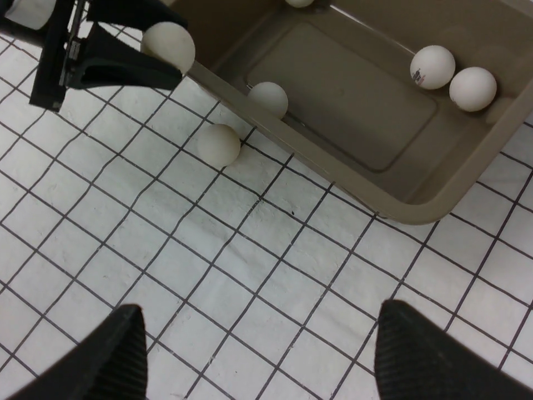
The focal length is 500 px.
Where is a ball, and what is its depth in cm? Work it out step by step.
Position in the image: (433, 65)
Edge pixels: (421, 50), (444, 85)
Span in pixels = √((444 - 421)² + (85 - 50)²) = 42 px
Real span ≈ 4.0 cm
Distance from the camera = focal length · real span / span in pixels = 500 · 4.0 / 42 = 47.6 cm
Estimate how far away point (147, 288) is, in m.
0.441
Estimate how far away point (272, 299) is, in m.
0.429
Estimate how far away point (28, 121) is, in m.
0.511
